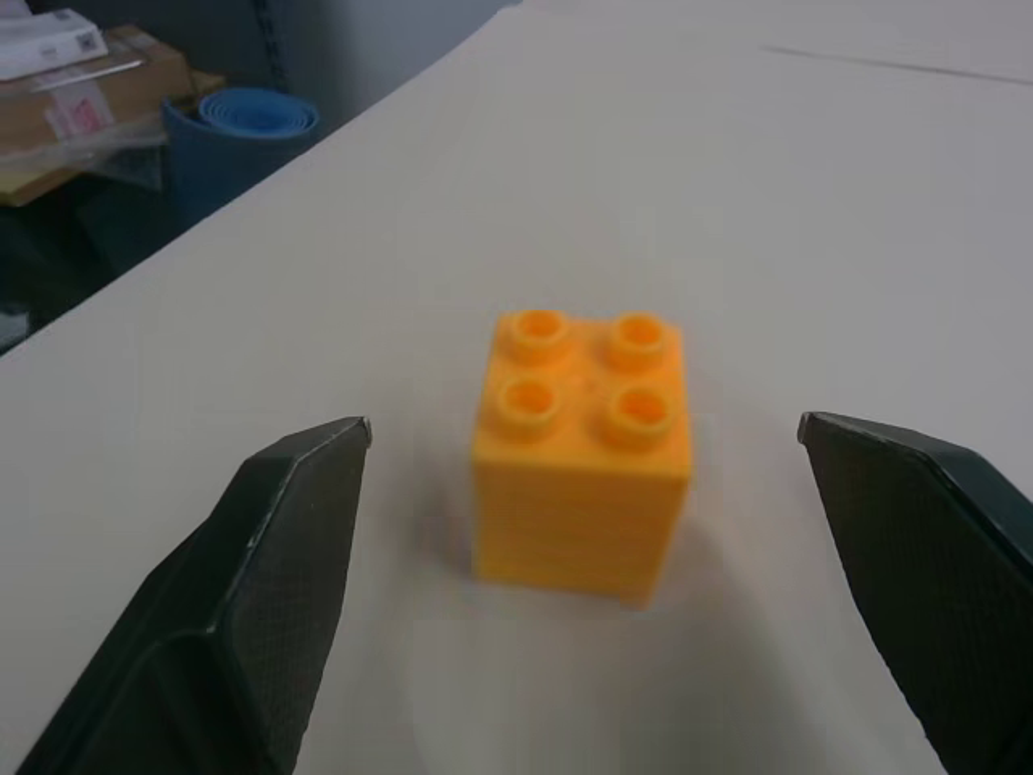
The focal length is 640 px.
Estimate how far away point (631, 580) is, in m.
0.104
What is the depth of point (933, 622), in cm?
6.9
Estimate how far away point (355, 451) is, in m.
0.089
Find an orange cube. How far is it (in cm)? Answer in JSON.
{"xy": [585, 462], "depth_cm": 8.8}
